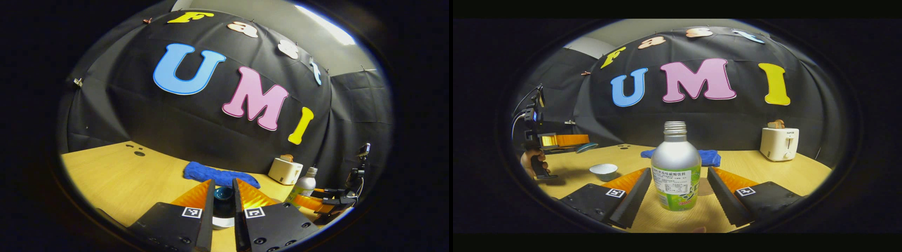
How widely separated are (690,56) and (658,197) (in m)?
0.694

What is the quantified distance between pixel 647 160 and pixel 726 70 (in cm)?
64.6

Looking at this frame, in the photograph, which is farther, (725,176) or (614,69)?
(614,69)

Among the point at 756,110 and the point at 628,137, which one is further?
the point at 628,137

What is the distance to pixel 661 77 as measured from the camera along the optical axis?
0.488 metres

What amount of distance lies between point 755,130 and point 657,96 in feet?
1.924

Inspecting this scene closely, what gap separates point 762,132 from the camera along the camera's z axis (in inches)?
17.55

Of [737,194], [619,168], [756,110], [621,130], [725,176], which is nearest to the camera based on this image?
[737,194]

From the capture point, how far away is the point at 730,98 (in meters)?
0.452

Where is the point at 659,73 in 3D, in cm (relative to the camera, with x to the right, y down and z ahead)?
(-9.9, -37.7, 48.3)

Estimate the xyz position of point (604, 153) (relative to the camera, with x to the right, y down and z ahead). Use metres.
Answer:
(-0.433, 0.129, 0.506)

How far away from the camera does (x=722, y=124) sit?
508 millimetres

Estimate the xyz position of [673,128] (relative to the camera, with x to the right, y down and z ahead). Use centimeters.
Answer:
(-0.6, -0.8, 13.6)

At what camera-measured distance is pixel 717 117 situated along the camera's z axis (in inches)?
19.78

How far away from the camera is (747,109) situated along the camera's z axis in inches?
17.60

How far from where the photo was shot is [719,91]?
455 mm

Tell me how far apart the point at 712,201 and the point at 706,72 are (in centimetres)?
58.8

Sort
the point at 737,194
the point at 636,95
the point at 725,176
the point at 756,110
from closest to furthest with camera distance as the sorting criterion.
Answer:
the point at 737,194, the point at 725,176, the point at 756,110, the point at 636,95

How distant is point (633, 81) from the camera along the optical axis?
52.6 cm

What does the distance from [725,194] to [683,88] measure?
52.8 centimetres

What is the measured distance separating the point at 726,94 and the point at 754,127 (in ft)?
0.853

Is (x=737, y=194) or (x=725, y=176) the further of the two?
(x=725, y=176)

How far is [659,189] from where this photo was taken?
0.141m
